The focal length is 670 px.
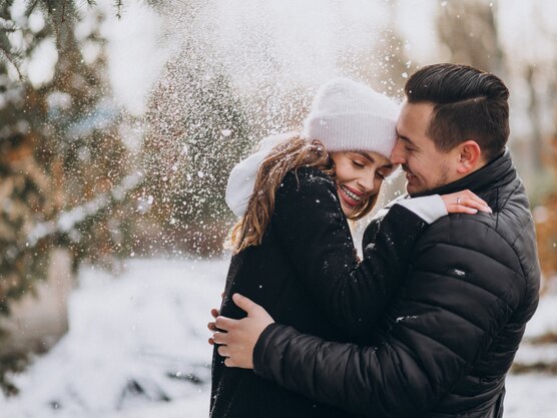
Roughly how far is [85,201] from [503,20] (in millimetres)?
7509

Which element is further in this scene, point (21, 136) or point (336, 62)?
point (21, 136)

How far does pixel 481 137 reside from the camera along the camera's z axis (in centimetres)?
177

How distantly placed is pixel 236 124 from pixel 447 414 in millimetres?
2699

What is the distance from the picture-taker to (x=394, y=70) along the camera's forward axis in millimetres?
5379

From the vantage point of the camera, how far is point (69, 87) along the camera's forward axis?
5359 mm

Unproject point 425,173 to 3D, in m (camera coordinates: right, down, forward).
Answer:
(0.40, -0.10, 1.85)

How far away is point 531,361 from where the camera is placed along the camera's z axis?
688cm

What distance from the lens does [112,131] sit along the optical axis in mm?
5264

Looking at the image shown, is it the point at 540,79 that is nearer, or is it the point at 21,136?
the point at 21,136

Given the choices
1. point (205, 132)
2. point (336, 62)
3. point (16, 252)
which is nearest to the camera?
point (336, 62)

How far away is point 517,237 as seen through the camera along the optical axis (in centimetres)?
166

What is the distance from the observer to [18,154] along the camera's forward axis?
543 cm

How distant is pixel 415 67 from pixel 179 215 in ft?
8.80

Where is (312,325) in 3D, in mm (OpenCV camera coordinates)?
(88, 305, 1765)

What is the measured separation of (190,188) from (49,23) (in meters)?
2.15

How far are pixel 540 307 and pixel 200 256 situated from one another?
453 cm

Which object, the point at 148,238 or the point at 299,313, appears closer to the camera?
the point at 299,313

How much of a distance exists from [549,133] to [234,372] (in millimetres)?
6380

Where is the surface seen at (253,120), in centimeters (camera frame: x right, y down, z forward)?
(-15, -52, 400)

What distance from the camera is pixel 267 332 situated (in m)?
1.71

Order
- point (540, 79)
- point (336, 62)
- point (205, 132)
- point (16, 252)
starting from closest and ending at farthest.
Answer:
1. point (336, 62)
2. point (205, 132)
3. point (16, 252)
4. point (540, 79)

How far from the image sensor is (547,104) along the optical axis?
47.3 ft
